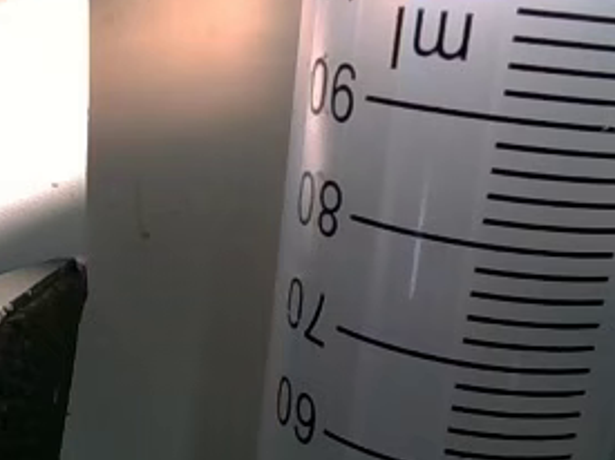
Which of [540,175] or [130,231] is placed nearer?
[540,175]

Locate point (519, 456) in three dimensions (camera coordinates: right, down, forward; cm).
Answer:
(1.8, 1.9, 7.6)

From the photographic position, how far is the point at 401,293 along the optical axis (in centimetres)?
7.5

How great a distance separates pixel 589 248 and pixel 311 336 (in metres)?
0.024

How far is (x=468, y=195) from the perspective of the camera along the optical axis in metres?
0.072

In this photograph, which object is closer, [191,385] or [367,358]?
[367,358]

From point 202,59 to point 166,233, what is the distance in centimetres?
2.2

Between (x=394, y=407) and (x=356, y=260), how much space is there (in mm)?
13

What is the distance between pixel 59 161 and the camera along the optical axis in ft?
0.357

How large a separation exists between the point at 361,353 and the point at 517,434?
1.5cm

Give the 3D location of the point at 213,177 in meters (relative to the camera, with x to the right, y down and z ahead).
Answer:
(-0.012, -0.006, 0.110)

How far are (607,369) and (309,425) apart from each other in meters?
0.026

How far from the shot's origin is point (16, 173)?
0.357 feet

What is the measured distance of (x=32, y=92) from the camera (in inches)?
4.22

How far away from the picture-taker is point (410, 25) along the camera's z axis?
7.0 centimetres

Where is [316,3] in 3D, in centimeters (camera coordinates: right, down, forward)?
(0.1, -1.9, 7.5)

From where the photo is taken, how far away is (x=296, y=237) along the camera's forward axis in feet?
0.260

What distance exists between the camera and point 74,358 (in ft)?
0.362

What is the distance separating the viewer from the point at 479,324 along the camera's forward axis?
7.4cm
